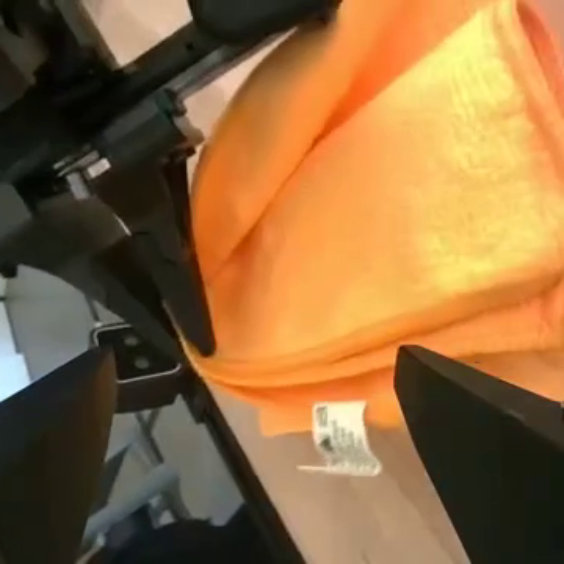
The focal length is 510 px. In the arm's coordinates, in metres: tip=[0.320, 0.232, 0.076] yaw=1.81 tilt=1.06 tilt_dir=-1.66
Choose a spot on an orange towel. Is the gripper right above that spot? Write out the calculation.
Orange towel: at (400, 224)
Going straight down, the gripper lands at: (504, 334)
Offset right in the picture ≈ -0.007 m
Offset up in the picture ≈ 0.031 m
Picture right, in the arm's axes = (cos(yaw), sin(yaw)) = (cos(1.81), sin(1.81)) = (-0.237, 0.972)
Picture up, in the arm's axes = (-sin(yaw), cos(yaw)) = (-0.972, -0.237)
Move = offset right × picture right + offset up × picture up = -0.007 × (-0.237, 0.972) + 0.031 × (-0.972, -0.237) = (-0.028, -0.014) m
Target = tip + move = (0.320, 0.232) + (-0.028, -0.014) = (0.292, 0.218) m
Distance to move = √((-0.028)² + (-0.014)²) = 0.031 m
Lined up (within 0.02 m)? 0.031 ≥ 0.02, so no
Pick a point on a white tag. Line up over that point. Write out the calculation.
White tag: at (340, 444)
Going straight down, the gripper lands at: (504, 334)
Offset right in the picture ≈ -0.014 m
Offset up in the picture ≈ -0.028 m
Picture right, in the arm's axes = (cos(yaw), sin(yaw)) = (cos(1.81), sin(1.81)) = (-0.237, 0.972)
Picture up, in the arm's axes = (-sin(yaw), cos(yaw)) = (-0.972, -0.237)
Move = offset right × picture right + offset up × picture up = -0.014 × (-0.237, 0.972) + (-0.028) × (-0.972, -0.237) = (0.031, -0.007) m
Target = tip + move = (0.320, 0.232) + (0.031, -0.007) = (0.351, 0.225) m
Distance to move = √(0.031² + (-0.007)²) = 0.032 m
Lined up before moving (within 0.02 m)? 0.032 ≥ 0.02, so no
